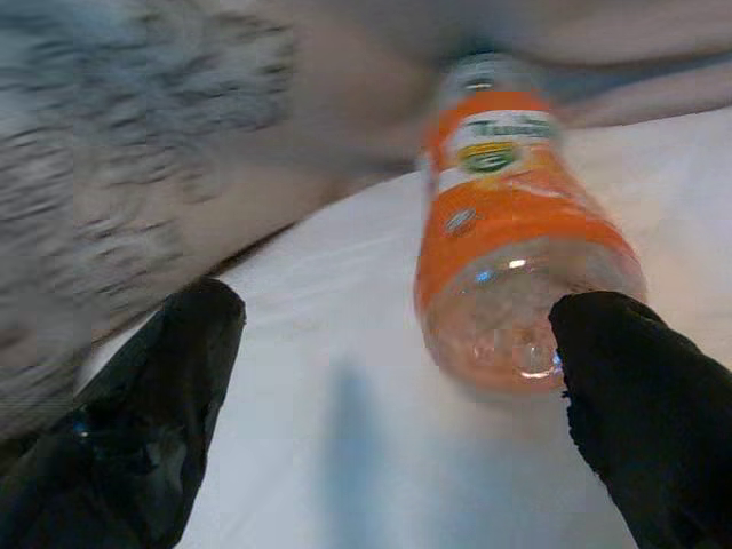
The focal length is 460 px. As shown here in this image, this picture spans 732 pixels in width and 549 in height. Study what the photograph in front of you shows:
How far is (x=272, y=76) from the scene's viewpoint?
182 millimetres

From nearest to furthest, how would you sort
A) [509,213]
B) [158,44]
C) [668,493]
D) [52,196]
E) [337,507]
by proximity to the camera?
[668,493] < [509,213] < [337,507] < [158,44] < [52,196]

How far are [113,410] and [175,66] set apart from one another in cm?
14.9

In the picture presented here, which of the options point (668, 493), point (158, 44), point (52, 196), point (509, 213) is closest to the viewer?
point (668, 493)

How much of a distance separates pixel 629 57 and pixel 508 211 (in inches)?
4.34

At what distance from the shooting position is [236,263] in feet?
0.712

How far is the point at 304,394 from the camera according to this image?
165mm

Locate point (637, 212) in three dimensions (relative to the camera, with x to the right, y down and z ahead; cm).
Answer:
(9.2, -1.9, 15.5)

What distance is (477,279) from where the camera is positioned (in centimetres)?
12.2

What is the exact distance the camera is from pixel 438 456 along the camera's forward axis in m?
0.138

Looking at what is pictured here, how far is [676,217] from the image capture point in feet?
0.488

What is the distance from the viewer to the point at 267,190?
0.224m

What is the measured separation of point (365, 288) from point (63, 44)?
136 mm

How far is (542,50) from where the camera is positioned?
17.7 centimetres

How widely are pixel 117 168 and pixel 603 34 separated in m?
0.203

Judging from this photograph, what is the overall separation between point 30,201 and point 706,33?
27.5 centimetres

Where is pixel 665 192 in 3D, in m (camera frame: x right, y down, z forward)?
(0.102, -0.026, 0.156)

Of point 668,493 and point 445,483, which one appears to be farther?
point 445,483

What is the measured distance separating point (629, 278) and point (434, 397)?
0.067m

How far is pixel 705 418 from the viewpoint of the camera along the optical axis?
0.061 m

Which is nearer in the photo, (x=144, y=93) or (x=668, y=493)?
(x=668, y=493)

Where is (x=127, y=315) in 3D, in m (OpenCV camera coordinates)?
(-0.114, 0.022, 0.222)

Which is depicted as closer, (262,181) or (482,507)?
(482,507)
